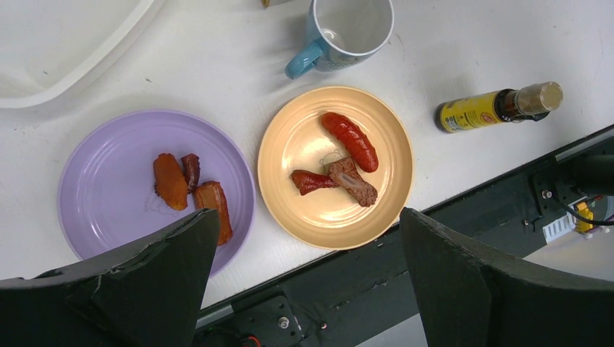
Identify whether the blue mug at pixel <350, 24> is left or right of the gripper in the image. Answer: Right.
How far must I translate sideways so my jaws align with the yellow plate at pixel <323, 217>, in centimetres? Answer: 1.6cm right.
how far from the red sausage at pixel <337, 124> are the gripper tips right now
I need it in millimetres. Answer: Around 245mm.
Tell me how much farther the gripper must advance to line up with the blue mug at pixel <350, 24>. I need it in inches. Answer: Around 11.3in.
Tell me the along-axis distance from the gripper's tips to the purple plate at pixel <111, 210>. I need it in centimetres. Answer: Around 10.8cm.
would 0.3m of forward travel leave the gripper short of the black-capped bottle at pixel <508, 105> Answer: No.
